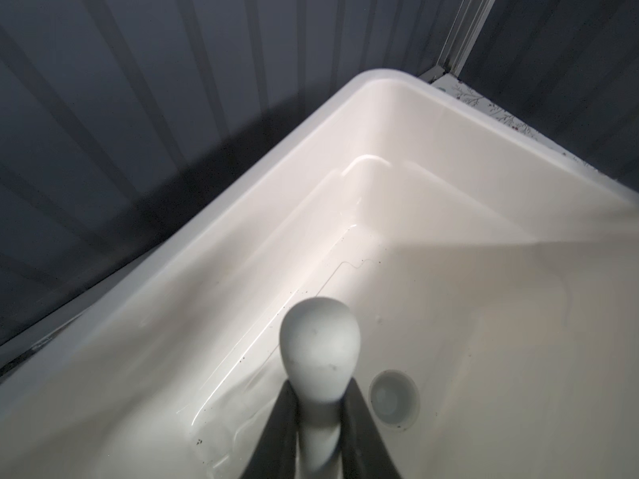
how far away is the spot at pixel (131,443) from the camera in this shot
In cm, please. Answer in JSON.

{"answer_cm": 16.9}

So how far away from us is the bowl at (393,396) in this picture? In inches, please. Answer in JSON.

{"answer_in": 9.2}

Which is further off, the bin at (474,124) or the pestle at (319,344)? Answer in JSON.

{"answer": "bin"}

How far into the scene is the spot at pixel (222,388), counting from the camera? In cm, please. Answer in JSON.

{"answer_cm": 25.9}

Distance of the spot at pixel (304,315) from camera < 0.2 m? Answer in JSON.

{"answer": true}

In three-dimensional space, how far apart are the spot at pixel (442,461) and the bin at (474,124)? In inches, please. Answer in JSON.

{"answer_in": 10.4}

